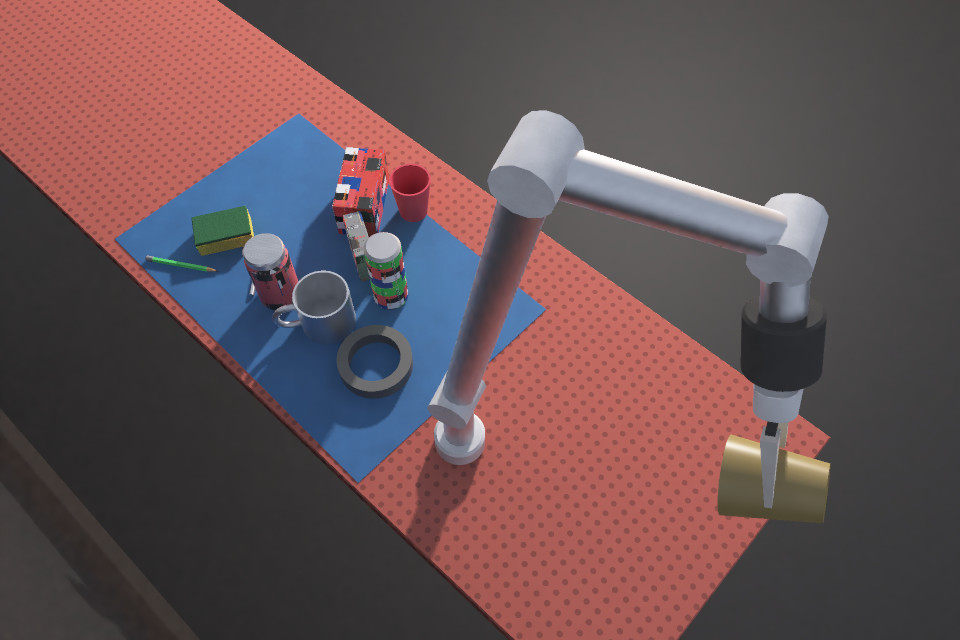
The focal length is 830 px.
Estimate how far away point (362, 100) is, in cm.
269.2
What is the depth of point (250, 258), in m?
1.169
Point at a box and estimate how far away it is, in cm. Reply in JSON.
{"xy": [361, 187], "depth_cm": 129.7}
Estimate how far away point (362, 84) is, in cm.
272.9
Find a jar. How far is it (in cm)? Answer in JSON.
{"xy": [270, 270], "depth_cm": 117.8}
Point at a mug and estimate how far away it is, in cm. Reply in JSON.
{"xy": [321, 301], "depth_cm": 127.0}
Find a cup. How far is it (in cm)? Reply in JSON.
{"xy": [790, 487], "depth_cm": 80.7}
